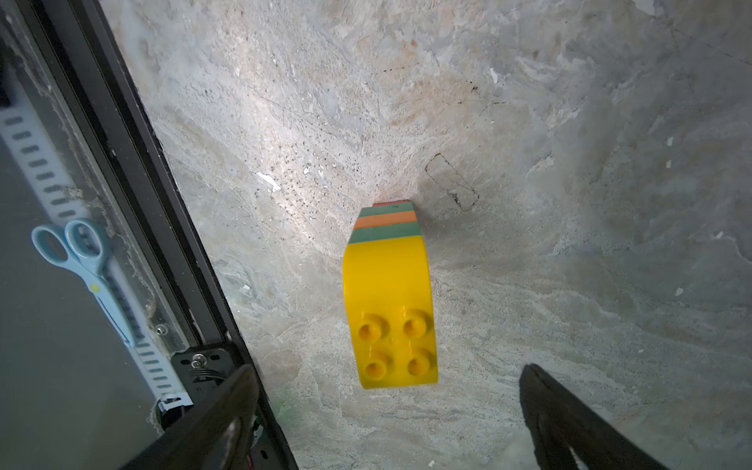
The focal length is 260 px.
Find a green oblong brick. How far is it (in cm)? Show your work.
Pixel: (408, 229)
Opposite edges: (351, 236), (419, 228)
Size in the image = √((419 - 351)² + (236 - 228)²) = 68 px
Actual size ≈ 3.0 cm
Distance = focal length · actual size / size in the image = 260 · 3.0 / 68 = 11.5 cm
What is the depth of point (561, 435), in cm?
7.6
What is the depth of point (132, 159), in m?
0.233
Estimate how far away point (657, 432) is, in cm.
32.0
